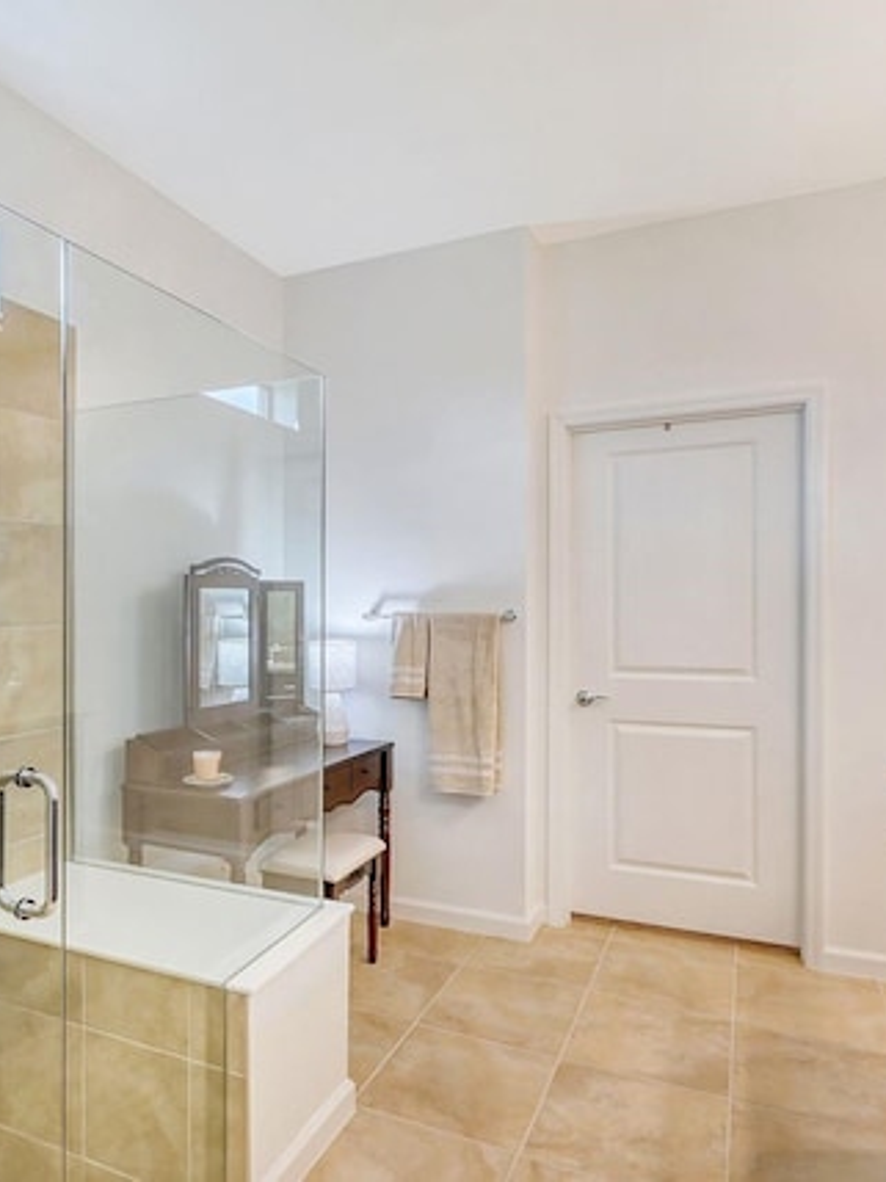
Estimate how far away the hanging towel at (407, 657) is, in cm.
316.4
